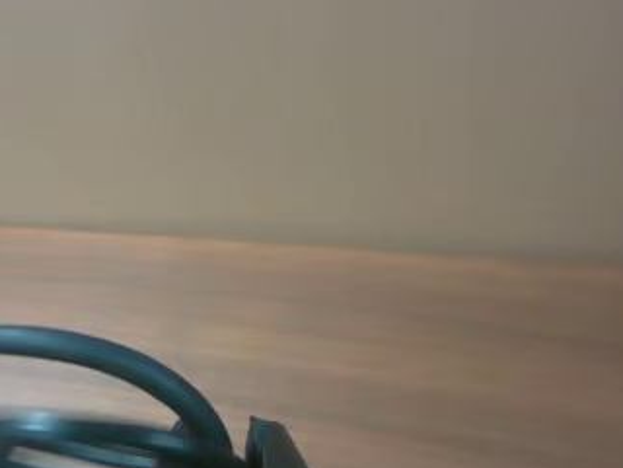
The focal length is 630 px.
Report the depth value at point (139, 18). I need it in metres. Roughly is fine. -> 0.61 m
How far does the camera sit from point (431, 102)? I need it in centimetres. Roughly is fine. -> 60 cm
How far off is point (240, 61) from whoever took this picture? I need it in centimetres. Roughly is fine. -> 62 cm
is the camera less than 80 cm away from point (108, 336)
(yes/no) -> yes
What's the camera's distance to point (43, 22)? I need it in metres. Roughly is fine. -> 0.64 m
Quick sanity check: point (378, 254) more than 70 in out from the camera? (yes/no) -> no
